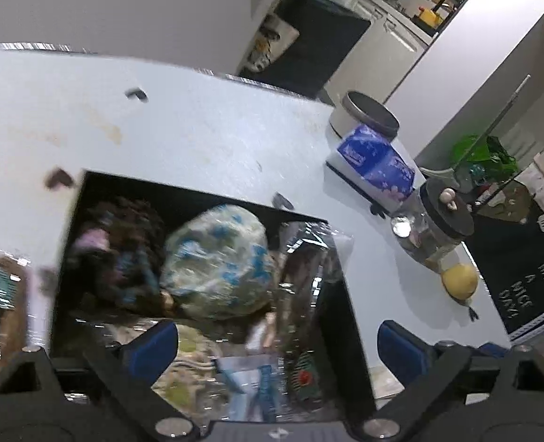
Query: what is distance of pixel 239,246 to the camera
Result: Estimated at 23.8 centimeters.
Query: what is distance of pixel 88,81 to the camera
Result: Estimated at 37.1 centimeters.
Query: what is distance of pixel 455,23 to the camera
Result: Estimated at 148.3 centimeters.
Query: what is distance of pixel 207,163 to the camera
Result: Estimated at 37.8 centimeters.
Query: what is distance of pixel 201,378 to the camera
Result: Estimated at 20.0 centimeters.
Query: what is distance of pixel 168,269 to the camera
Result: Estimated at 23.7 centimeters.
